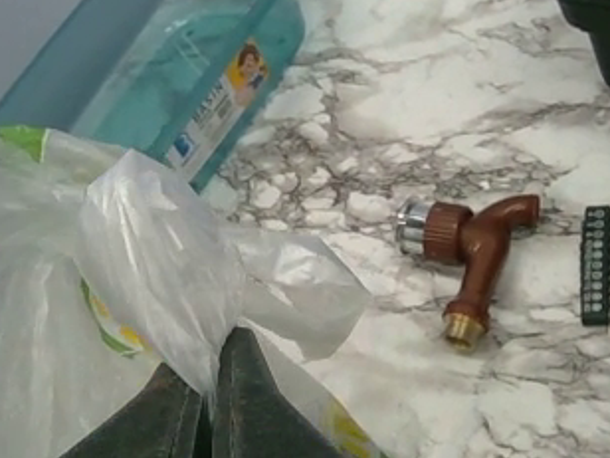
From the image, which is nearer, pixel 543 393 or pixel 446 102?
pixel 543 393

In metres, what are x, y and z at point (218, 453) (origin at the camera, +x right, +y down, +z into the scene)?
(-0.010, 0.026, 0.088)

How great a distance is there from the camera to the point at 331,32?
699 mm

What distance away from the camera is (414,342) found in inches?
19.04

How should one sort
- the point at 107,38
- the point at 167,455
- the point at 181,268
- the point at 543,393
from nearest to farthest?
the point at 167,455, the point at 181,268, the point at 543,393, the point at 107,38

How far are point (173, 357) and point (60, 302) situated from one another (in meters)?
0.08

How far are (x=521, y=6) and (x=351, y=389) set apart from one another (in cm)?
32.9

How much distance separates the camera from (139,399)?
106 millimetres

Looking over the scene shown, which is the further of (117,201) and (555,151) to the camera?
(555,151)

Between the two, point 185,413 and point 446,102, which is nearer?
point 185,413

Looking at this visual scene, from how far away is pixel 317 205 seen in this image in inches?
23.05

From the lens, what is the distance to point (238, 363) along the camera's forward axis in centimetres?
12.4

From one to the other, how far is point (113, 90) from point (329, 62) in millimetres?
259

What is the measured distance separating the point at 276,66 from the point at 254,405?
1.955ft

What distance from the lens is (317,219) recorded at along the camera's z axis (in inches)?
22.73

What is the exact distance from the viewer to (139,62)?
0.82 m

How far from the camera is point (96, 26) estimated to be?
0.79 metres

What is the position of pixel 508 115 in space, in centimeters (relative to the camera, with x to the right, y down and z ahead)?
(14.1, -7.9, 55.6)

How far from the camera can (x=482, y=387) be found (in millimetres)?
448

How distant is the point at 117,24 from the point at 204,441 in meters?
0.79

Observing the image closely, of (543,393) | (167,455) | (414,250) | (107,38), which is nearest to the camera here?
(167,455)

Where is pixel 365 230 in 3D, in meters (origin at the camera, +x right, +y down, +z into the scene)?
(0.042, 0.002, 0.552)

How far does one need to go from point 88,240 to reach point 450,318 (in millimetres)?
353
